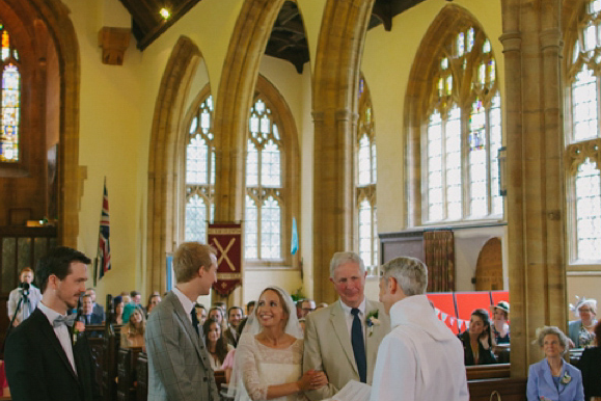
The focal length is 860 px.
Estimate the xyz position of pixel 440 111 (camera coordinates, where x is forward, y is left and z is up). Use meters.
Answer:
(14.55, -2.35, 1.49)

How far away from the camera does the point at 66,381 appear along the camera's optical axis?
290cm

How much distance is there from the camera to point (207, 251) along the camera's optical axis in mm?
3201

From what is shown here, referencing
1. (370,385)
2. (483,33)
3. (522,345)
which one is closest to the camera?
(370,385)

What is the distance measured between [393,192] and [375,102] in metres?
1.74

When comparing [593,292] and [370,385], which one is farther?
[593,292]

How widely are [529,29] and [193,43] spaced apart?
7.97 metres

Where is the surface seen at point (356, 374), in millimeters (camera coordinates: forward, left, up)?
(3528, -226, -706)

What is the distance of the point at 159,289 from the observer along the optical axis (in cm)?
1516

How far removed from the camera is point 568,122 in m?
12.2

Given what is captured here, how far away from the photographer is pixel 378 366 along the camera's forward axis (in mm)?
2834

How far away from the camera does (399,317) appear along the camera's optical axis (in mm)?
2838

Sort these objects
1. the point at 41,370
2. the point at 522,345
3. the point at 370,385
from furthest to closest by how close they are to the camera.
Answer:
1. the point at 522,345
2. the point at 370,385
3. the point at 41,370

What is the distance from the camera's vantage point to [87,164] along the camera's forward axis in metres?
15.7

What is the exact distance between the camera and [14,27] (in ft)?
53.6

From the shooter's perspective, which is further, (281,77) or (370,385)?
(281,77)

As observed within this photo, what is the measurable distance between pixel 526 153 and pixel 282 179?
1183cm

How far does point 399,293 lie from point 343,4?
720cm

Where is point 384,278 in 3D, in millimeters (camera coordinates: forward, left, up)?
(2940, -284, -265)

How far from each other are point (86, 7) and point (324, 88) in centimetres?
759

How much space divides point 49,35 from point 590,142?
10037 millimetres

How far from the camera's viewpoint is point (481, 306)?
1025cm
